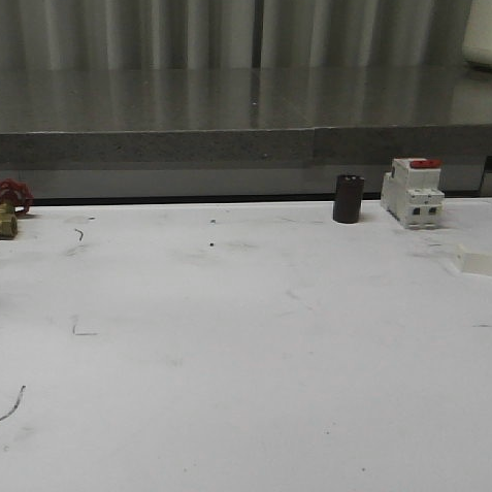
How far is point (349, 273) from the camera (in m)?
0.488
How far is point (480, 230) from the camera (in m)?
0.573
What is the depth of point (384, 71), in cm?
128.6
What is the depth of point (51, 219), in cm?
62.1
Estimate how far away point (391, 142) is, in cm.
62.5
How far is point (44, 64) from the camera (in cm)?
127.2
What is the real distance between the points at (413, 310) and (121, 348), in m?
0.246
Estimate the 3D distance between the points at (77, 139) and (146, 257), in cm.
18.8
